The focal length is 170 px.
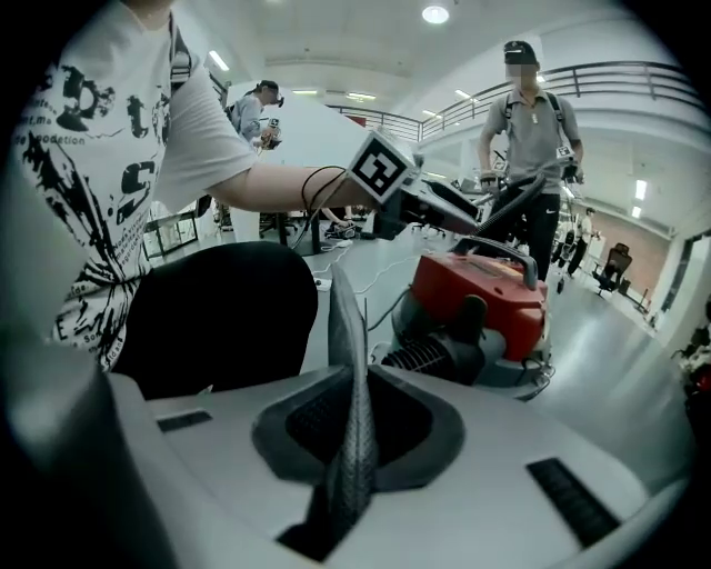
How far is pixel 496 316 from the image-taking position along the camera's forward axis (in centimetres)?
16.0

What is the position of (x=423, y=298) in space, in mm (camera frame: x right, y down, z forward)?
(93, 23, 240)

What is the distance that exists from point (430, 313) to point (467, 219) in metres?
0.146

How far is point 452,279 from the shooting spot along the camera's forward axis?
19.5 centimetres

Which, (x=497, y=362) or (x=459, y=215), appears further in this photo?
(x=459, y=215)

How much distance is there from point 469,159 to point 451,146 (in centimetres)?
86.3

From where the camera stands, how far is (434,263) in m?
0.225

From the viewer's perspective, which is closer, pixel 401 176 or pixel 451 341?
pixel 451 341

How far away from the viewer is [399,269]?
4.444 feet

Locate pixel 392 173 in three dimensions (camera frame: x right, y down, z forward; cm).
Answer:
(3.9, -13.6, 18.6)

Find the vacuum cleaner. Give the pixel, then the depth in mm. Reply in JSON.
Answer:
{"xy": [493, 295], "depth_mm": 157}

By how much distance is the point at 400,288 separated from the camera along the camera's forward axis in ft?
3.481

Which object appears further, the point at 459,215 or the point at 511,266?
the point at 511,266

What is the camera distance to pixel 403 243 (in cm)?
218.9

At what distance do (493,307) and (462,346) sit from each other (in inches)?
2.41

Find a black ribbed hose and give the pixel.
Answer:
(418, 357)

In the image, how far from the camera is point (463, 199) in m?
0.235

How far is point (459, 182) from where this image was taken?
2688 mm

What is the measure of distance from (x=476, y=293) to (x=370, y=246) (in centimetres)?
185.6
